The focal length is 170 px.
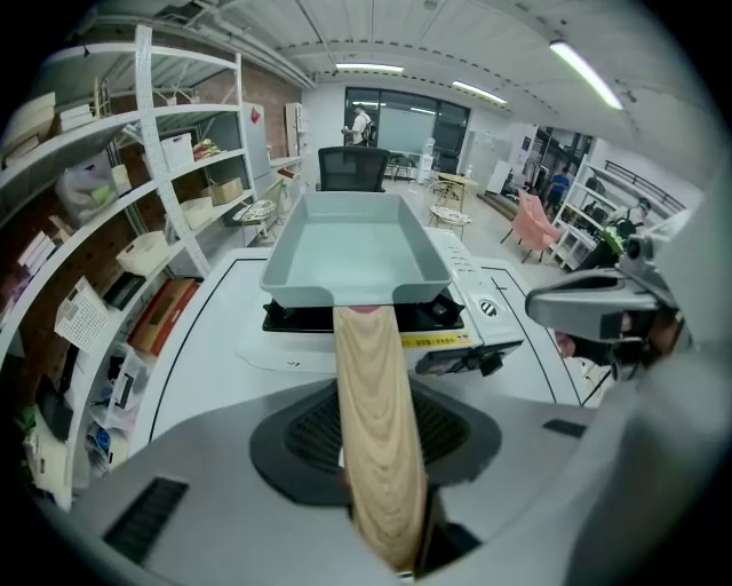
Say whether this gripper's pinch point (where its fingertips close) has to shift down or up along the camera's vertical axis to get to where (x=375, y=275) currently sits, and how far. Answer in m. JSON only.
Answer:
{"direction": "up", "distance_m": 0.069}

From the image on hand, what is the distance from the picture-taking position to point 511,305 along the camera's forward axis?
32.0cm

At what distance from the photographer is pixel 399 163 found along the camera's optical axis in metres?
4.157

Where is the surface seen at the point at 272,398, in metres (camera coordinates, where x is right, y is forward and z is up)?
(-0.118, 0.178, -0.132)

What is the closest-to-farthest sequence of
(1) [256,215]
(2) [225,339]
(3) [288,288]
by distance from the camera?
(3) [288,288], (2) [225,339], (1) [256,215]

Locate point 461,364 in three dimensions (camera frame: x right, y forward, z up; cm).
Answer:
(10.7, 17.6, -8.3)

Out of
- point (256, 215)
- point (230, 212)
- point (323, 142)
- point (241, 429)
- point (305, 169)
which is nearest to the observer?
point (241, 429)

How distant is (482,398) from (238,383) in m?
0.333

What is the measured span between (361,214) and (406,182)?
5.118 metres

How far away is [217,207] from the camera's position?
1.080m

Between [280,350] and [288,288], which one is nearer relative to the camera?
[288,288]

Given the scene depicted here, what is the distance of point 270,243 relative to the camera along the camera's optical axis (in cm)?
180.5

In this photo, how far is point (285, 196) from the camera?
96.58 inches

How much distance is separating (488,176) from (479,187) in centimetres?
43.1

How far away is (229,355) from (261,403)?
3.64 inches

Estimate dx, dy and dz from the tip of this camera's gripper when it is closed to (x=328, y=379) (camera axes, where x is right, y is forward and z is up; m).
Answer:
(-0.058, 0.092, -0.057)

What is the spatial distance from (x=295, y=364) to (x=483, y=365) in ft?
0.740

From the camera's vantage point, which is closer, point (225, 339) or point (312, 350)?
point (312, 350)

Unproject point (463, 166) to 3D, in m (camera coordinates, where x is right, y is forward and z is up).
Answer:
(2.747, 3.956, 3.629)

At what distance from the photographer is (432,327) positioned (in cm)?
17.2

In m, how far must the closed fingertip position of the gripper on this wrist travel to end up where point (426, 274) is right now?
0.095

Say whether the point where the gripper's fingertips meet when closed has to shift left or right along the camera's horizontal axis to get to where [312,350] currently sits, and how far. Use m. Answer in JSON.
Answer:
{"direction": "left", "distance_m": 0.060}

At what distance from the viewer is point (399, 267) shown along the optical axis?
0.167 metres

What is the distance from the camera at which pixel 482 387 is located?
0.204 m

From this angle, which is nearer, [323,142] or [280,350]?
[280,350]

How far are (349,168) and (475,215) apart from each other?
3.087m

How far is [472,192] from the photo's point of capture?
428.5 centimetres
